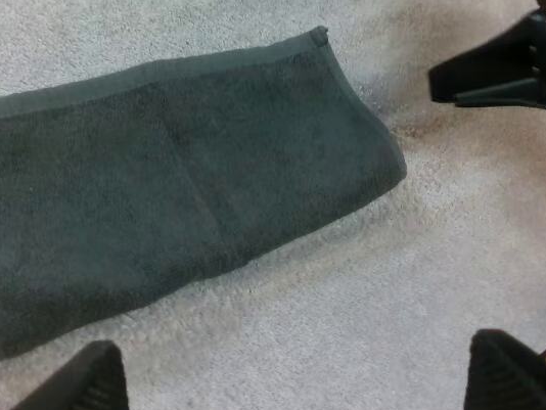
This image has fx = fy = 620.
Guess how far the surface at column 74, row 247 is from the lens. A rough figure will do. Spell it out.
Thirteen inches.
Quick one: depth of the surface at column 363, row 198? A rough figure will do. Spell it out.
Seventeen inches.
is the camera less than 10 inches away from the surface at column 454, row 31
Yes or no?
No.
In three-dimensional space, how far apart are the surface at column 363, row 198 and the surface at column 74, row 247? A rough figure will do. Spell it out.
Eight inches.
